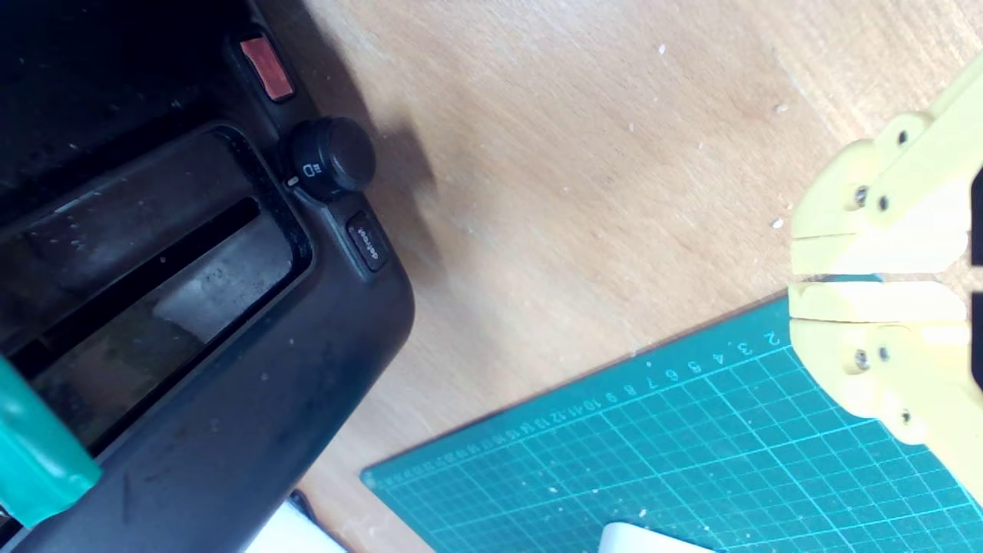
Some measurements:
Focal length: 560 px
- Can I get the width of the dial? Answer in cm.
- 4.1 cm
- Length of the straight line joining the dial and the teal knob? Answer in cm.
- 15.6 cm
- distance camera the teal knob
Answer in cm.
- 13.9 cm
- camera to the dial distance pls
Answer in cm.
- 25.3 cm
